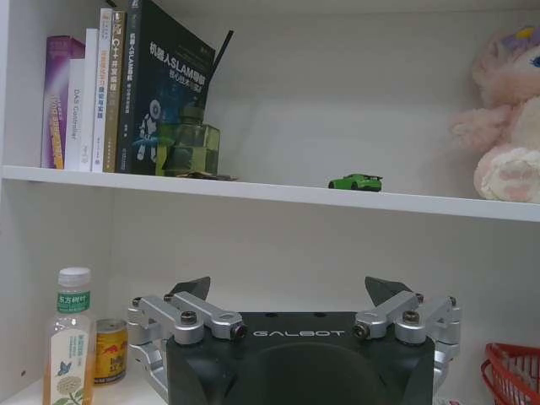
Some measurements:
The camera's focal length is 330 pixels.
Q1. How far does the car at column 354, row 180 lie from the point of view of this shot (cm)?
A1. 42.1cm

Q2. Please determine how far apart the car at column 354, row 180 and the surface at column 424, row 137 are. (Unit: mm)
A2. 230mm

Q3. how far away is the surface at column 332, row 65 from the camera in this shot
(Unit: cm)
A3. 59.5cm

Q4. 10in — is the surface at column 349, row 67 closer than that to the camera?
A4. nope

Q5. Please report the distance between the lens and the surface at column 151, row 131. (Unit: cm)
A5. 51.1cm

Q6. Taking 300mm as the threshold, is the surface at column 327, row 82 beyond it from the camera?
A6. yep

